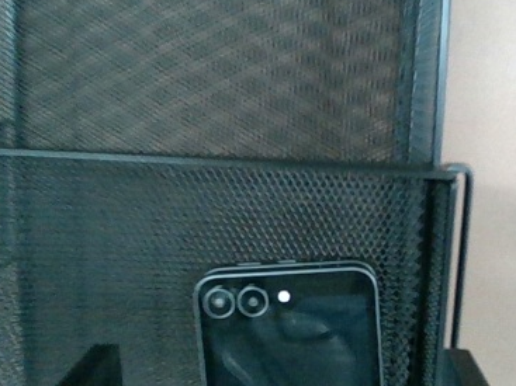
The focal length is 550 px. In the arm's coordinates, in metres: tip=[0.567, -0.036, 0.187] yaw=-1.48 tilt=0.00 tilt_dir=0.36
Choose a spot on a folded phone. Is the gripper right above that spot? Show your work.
Folded phone: at (288, 365)
Spot straight below the gripper: (293, 303)
Gap right in the picture: about -0.002 m
Gap up in the picture: about -0.025 m
Picture right, in the arm's axes = (cos(yaw), sin(yaw)) = (cos(-1.48), sin(-1.48)) = (0.091, -0.996)
Picture up, in the arm's axes = (-sin(yaw), cos(yaw)) = (0.996, 0.091)
Move = gap right * picture right + gap up * picture up = -0.002 * (0.091, -0.996) + (-0.025) * (0.996, 0.091) = (-0.025, 0.000) m
Target = tip + move = (0.567, -0.036) + (-0.025, 0.000) = (0.542, -0.036) m
Length of the move = sqrt((-0.025)^2 + 0.000^2) = 0.025 m
Lined up (within 0.02 m)? 0.025 >= 0.02, so no
